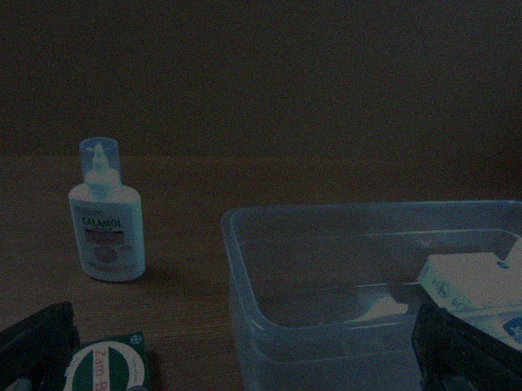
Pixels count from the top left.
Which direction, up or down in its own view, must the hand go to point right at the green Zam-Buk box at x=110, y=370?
down
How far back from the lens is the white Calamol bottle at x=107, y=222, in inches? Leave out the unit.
12
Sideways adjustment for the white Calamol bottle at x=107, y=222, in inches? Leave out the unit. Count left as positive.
5
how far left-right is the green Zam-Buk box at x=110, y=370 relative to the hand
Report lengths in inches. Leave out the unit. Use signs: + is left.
4
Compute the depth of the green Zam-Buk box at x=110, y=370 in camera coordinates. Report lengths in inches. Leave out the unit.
9
